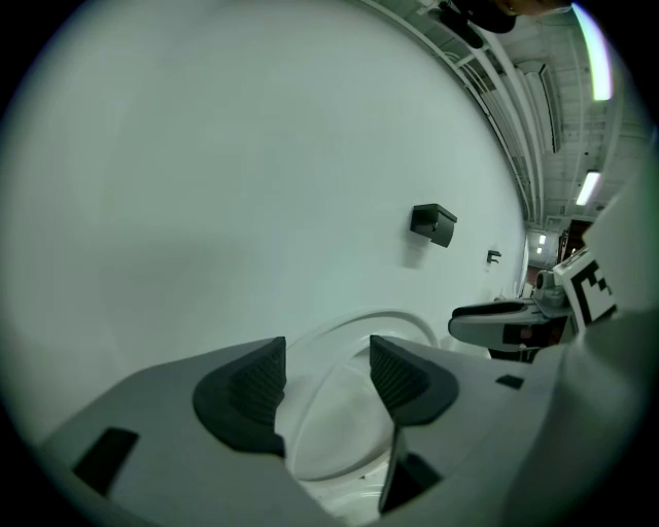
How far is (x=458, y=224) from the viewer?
2.265ft

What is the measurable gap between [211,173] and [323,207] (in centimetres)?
31.0

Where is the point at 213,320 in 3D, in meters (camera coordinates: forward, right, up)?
(0.360, -0.317, -0.163)

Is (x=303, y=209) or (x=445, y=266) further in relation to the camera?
(x=445, y=266)

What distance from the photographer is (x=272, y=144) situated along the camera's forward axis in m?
0.34

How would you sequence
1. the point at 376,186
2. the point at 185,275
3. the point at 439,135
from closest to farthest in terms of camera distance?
the point at 185,275
the point at 376,186
the point at 439,135

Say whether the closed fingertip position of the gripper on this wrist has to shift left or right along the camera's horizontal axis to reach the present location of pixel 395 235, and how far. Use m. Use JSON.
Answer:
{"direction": "right", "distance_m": 0.239}

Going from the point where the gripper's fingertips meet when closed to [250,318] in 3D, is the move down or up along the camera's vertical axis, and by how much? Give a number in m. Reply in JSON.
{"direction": "down", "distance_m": 0.105}

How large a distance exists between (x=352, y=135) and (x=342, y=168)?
12.9cm

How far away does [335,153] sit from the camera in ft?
1.32

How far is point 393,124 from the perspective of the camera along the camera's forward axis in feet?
1.47

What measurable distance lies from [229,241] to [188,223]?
0.383ft

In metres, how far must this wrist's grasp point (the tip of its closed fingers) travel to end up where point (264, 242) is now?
0.34

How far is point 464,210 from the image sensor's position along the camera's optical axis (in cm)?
70.3

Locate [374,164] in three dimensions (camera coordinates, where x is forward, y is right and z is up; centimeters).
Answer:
(45.0, 15.4, 32.5)

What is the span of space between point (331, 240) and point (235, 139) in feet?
1.26

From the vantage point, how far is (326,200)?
419 millimetres

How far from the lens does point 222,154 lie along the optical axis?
0.988 ft

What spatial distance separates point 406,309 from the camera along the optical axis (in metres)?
0.62

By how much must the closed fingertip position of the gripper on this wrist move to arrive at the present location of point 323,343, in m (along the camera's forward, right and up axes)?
(0.048, -0.012, -0.035)

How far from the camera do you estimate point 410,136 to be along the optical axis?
1.586 ft

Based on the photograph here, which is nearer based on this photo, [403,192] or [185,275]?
[185,275]

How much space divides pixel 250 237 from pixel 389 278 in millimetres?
481

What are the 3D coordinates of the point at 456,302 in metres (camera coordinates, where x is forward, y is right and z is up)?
(0.822, 0.840, -0.259)

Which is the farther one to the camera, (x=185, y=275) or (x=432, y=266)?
(x=432, y=266)

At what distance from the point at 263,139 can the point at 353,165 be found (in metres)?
0.27

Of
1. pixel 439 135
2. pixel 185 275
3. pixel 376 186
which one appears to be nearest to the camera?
pixel 185 275
